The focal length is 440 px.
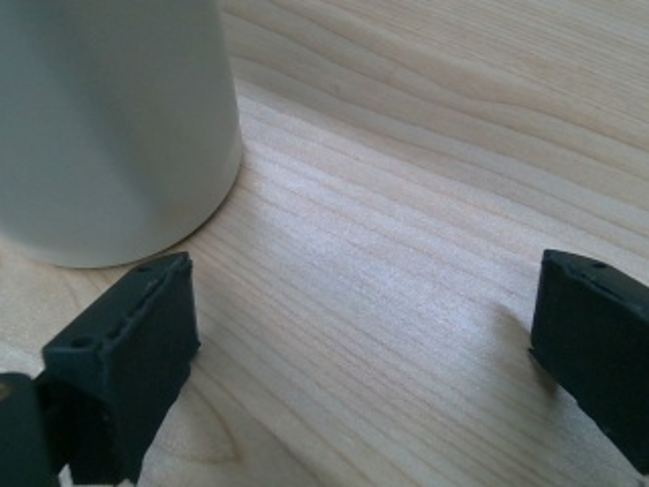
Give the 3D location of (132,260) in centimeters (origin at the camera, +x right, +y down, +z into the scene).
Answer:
(-4.7, 0.4, 10.8)

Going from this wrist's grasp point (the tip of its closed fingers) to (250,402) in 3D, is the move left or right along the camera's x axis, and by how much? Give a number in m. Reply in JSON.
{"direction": "left", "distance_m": 0.026}

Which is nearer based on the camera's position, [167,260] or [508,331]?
[167,260]

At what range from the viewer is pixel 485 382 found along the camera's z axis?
0.097m

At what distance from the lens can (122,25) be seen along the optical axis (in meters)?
0.063

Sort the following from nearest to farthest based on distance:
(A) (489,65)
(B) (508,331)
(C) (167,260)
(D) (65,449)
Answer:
(D) (65,449), (C) (167,260), (B) (508,331), (A) (489,65)

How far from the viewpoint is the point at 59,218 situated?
8.6 cm

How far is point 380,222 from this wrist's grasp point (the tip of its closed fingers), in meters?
0.014

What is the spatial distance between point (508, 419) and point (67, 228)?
10.0 cm

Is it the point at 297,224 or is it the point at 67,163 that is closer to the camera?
the point at 67,163

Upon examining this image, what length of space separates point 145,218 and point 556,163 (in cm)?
11.2

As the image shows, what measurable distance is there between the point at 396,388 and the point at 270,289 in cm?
3.7

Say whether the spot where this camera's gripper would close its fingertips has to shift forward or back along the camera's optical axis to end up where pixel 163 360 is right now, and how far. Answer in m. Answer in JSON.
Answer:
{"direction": "back", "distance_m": 0.040}

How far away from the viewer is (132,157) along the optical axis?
0.081 m

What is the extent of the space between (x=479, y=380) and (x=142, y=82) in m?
0.089

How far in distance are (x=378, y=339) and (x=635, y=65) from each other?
13.1 centimetres

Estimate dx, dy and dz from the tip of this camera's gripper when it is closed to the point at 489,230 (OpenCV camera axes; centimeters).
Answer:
(3.4, -1.0, 0.4)

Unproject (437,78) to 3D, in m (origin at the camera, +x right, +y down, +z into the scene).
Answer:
(0.037, -0.054, 0.143)

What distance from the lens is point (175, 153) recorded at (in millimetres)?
89

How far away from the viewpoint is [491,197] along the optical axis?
12.1 cm

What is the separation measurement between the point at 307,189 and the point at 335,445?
0.065 m

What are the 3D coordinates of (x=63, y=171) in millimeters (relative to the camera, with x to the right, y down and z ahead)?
(-45, -12, 75)

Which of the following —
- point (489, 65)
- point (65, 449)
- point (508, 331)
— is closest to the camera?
point (65, 449)

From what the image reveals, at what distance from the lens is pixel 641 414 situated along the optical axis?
0.205ft

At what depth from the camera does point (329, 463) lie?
90 millimetres

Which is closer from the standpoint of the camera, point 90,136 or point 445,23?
point 90,136

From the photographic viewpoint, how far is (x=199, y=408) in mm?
95
